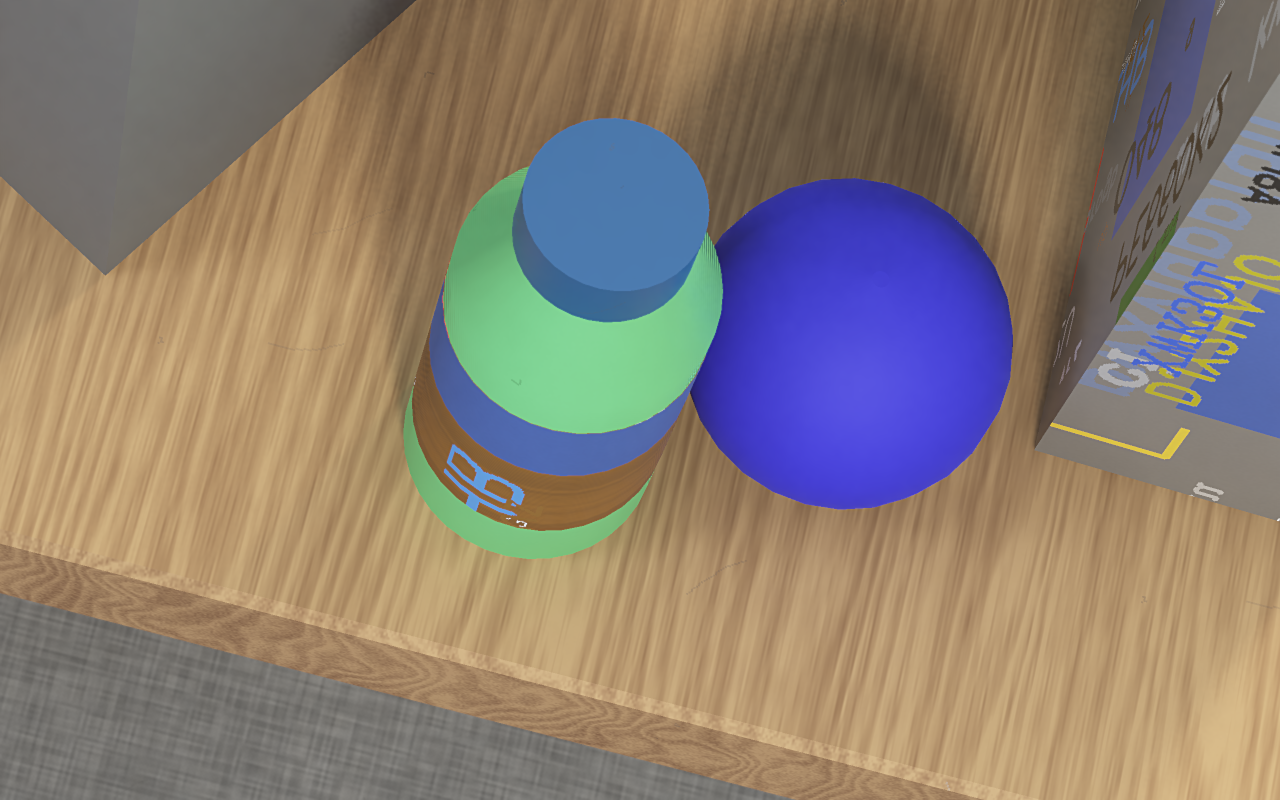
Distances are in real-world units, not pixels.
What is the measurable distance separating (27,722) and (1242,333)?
0.757 metres

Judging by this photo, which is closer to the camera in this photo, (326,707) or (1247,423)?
(1247,423)

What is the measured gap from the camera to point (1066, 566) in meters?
0.838

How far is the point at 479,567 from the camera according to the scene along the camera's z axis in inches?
32.32

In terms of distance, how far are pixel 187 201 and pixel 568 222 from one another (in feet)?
0.415

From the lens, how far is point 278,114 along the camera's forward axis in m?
0.843

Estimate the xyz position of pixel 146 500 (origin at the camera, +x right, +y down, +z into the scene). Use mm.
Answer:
(-87, 18, 816)

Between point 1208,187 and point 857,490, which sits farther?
point 857,490

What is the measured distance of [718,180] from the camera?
856 mm

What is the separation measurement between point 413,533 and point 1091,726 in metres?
0.126

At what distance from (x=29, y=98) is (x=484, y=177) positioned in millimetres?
94

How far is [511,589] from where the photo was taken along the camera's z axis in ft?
2.691

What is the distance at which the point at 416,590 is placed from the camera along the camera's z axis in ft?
2.682

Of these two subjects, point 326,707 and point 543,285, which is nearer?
point 543,285

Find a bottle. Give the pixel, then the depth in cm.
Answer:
(565, 342), 74.6 cm

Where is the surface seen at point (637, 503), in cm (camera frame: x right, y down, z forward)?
(0.0, 1.8, 82.8)

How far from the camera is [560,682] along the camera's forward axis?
81.6 cm

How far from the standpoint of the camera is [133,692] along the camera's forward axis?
1.478m
